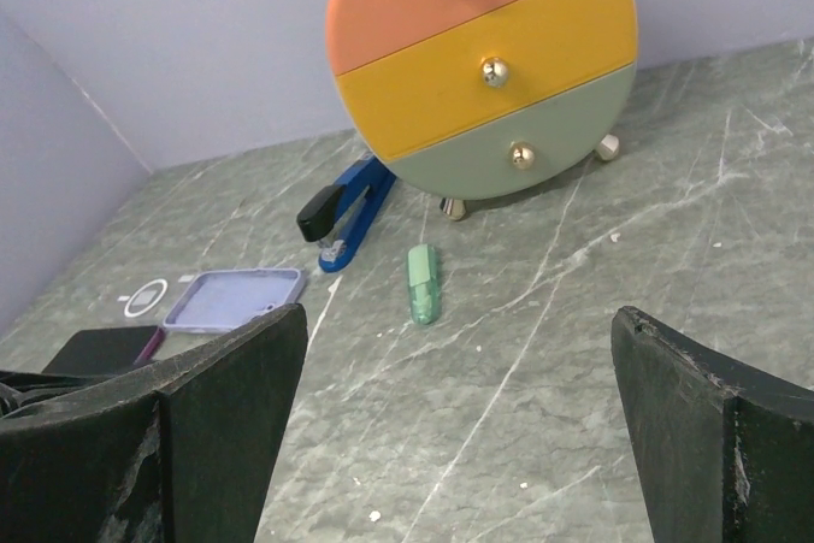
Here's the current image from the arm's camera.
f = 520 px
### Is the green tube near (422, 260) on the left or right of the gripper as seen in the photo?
Left, that's it.

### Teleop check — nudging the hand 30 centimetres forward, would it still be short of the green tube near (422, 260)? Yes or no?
No.

